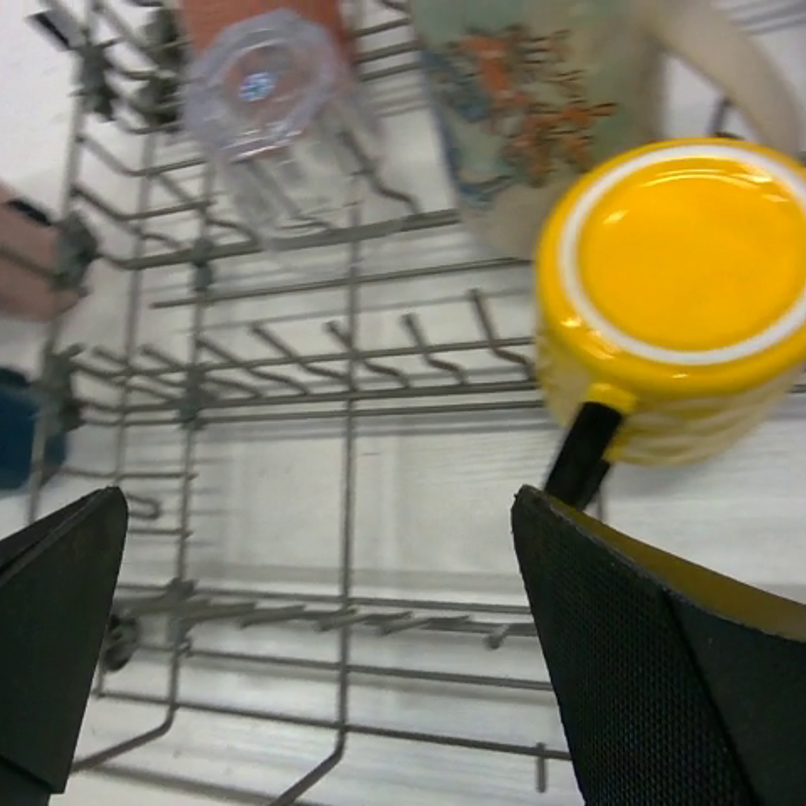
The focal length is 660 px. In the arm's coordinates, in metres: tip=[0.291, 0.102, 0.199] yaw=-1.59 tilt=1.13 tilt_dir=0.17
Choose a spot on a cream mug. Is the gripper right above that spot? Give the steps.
Cream mug: pixel (544, 88)
Where the gripper would land: (466, 529)
Error right in the image ≈ 0.056 m
Error up in the image ≈ 0.123 m
Image right, in the arm's axes = (cos(yaw), sin(yaw)) = (cos(-1.59), sin(-1.59)) = (-0.019, -1.000)
Image up, in the arm's axes = (-sin(yaw), cos(yaw)) = (1.000, -0.019)
Move = error right * image right + error up * image up = 0.056 * (-0.019, -1.000) + 0.123 * (1.000, -0.019) = (0.122, -0.058) m
Target = tip + move = (0.291, 0.102) + (0.122, -0.058) = (0.413, 0.044) m
Distance to move = sqrt(0.122^2 + (-0.058)^2) = 0.135 m
Lined up (within 0.02 m)? 0.135 >= 0.02, so no
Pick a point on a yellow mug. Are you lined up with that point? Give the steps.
Yellow mug: pixel (689, 284)
Where the gripper would land: (466, 529)
Error right in the image ≈ 0.089 m
Error up in the image ≈ 0.060 m
Image right, in the arm's axes = (cos(yaw), sin(yaw)) = (cos(-1.59), sin(-1.59)) = (-0.019, -1.000)
Image up, in the arm's axes = (-sin(yaw), cos(yaw)) = (1.000, -0.019)
Move = error right * image right + error up * image up = 0.089 * (-0.019, -1.000) + 0.060 * (1.000, -0.019) = (0.058, -0.090) m
Target = tip + move = (0.291, 0.102) + (0.058, -0.090) = (0.349, 0.012) m
Distance to move = sqrt(0.058^2 + (-0.090)^2) = 0.107 m
Lined up (within 0.02 m)? 0.107 >= 0.02, so no
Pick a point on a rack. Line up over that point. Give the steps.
Rack: pixel (209, 385)
Where the gripper would land: (466, 529)
Error right in the image ≈ -0.145 m
Error up in the image ≈ 0.086 m
Image right, in the arm's axes = (cos(yaw), sin(yaw)) = (cos(-1.59), sin(-1.59)) = (-0.019, -1.000)
Image up, in the arm's axes = (-sin(yaw), cos(yaw)) = (1.000, -0.019)
Move = error right * image right + error up * image up = -0.145 * (-0.019, -1.000) + 0.086 * (1.000, -0.019) = (0.089, 0.143) m
Target = tip + move = (0.291, 0.102) + (0.089, 0.143) = (0.380, 0.245) m
Distance to move = sqrt(0.089^2 + 0.143^2) = 0.168 m
Already lined up (within 0.02 m)? 0.168 >= 0.02, so no
